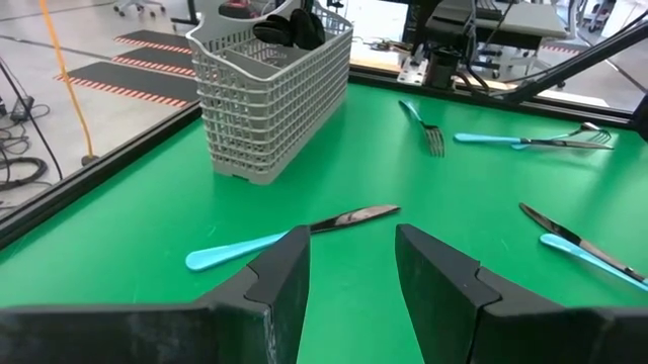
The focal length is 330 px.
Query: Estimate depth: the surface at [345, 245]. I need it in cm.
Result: 33.7
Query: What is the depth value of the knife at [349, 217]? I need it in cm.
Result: 36.6
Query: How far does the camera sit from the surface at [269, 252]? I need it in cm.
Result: 8.3
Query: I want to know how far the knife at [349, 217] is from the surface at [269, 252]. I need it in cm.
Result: 28.6
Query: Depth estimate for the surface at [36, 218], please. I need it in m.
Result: 0.331
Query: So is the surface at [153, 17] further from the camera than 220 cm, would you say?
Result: Yep
